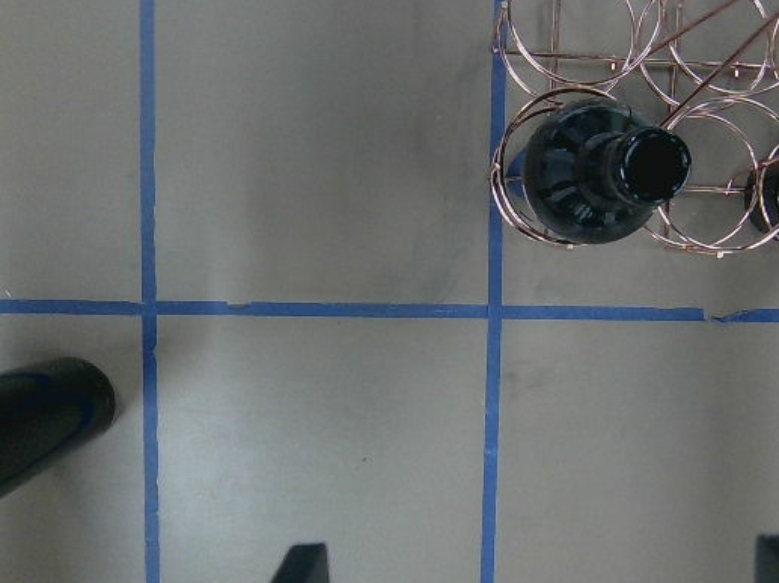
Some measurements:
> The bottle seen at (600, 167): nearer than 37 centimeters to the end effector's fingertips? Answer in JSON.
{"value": true}
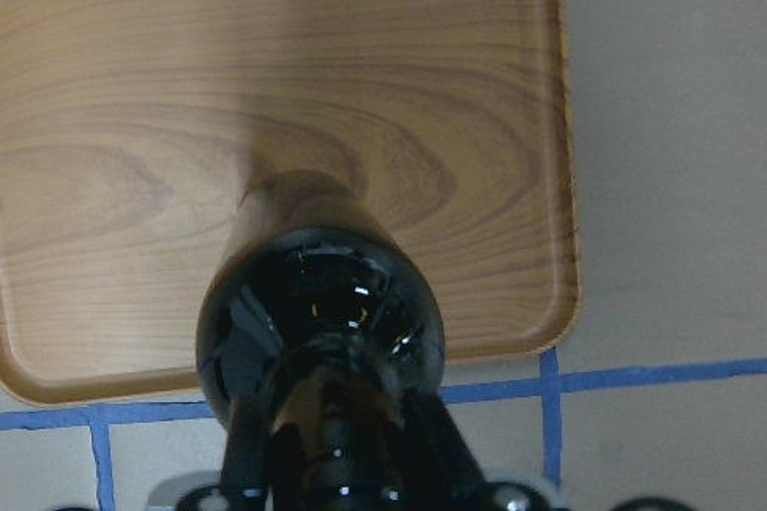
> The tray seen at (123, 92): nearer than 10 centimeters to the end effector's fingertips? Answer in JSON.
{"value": false}
